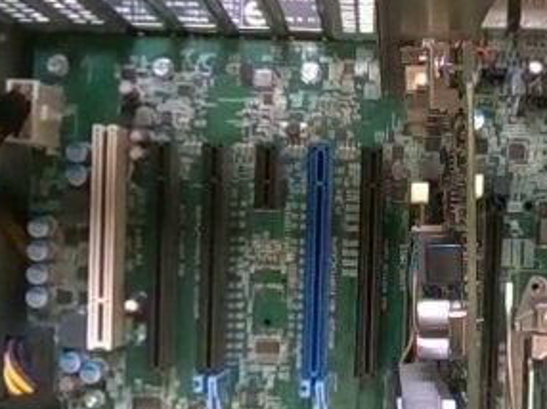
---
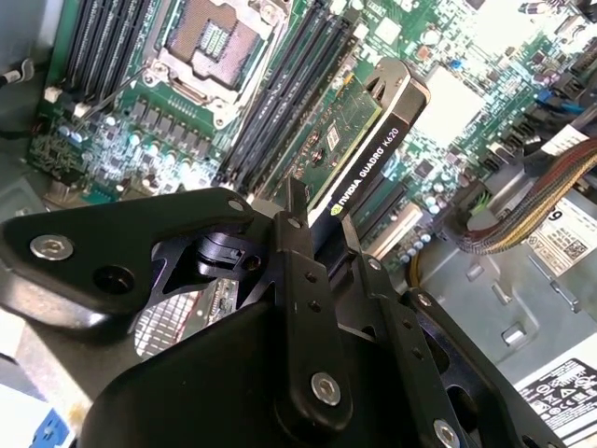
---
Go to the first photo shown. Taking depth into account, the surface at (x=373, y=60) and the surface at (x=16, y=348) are 0.172 m apart.
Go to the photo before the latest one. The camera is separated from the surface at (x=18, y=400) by 0.247 m.
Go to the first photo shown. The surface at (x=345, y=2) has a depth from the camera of 0.253 m.
